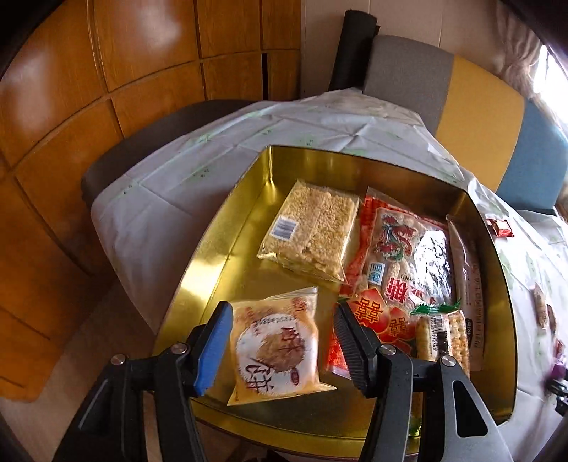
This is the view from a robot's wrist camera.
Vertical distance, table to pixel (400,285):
1.9 cm
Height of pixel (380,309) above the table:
1.6 cm
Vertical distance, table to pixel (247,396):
2.2 cm
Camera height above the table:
17.2 cm
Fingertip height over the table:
4.6 cm
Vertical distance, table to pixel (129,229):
0.0 cm
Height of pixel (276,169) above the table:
1.9 cm
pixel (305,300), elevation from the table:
2.0 cm
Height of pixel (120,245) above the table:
0.0 cm
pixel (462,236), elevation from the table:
2.6 cm
